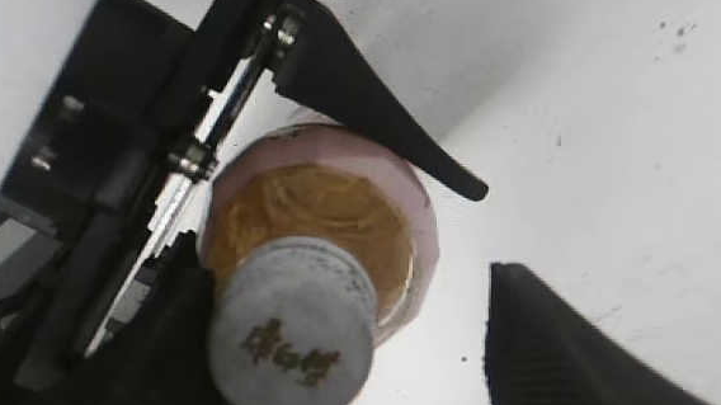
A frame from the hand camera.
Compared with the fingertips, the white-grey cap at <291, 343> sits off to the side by 1.1 cm left.
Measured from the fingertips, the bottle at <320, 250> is 1.8 cm away.
